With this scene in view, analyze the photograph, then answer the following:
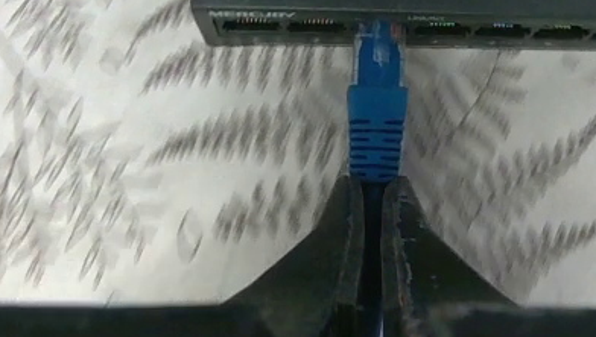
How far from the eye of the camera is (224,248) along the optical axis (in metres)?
0.15

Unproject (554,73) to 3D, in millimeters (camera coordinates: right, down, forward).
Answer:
(65, -24, 160)

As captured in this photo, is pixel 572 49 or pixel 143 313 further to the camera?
pixel 572 49

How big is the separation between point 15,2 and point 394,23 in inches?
3.68

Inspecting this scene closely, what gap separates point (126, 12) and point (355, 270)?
0.10 m

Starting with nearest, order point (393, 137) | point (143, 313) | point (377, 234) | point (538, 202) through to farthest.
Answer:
point (143, 313), point (377, 234), point (393, 137), point (538, 202)

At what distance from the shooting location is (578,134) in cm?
15.7

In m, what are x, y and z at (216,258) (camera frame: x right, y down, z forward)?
(-0.018, 0.020, 0.154)

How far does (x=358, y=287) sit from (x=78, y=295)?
8.7cm

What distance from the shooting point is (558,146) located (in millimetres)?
157

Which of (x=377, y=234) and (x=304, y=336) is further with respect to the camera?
(x=377, y=234)

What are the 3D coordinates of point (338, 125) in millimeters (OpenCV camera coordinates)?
(10, -11, 158)

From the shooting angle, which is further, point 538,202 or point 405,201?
point 538,202

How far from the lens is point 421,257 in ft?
0.31

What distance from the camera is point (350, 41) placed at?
143 millimetres

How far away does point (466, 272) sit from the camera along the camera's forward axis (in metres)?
0.09

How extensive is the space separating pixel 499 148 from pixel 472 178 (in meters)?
0.01

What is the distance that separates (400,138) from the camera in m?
0.13

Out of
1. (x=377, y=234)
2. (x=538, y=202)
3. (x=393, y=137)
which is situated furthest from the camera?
(x=538, y=202)

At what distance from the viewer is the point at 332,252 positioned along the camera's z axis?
0.10m

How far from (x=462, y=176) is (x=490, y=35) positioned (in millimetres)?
35

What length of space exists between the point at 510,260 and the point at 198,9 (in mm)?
90

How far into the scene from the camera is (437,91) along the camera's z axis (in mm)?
159
